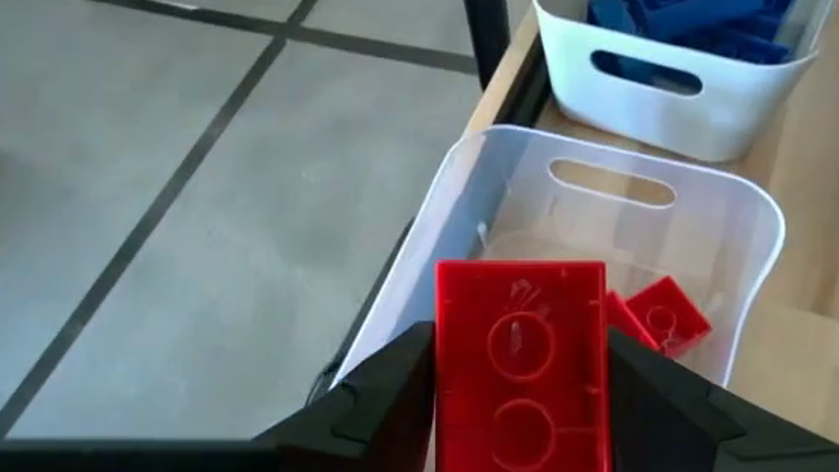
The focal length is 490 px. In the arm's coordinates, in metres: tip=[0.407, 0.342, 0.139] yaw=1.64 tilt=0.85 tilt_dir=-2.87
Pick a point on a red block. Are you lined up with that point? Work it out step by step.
Red block: at (523, 381)
Going straight down, the gripper lands at: (517, 347)
Offset right in the image ≈ 0.003 m
Offset up in the image ≈ -0.012 m
Image right, in the arm's axes = (cos(yaw), sin(yaw)) = (cos(1.64), sin(1.64)) = (-0.069, 0.998)
Image up, in the arm's axes = (-sin(yaw), cos(yaw)) = (-0.998, -0.069)
Move = offset right × image right + offset up × image up = 0.003 × (-0.069, 0.998) + (-0.012) × (-0.998, -0.069) = (0.012, 0.004) m
Target = tip + move = (0.407, 0.342) + (0.012, 0.004) = (0.419, 0.346) m
Length of the move = √(0.012² + 0.004²) = 0.013 m
Lined up (within 0.02 m)? 0.013 < 0.02, so yes
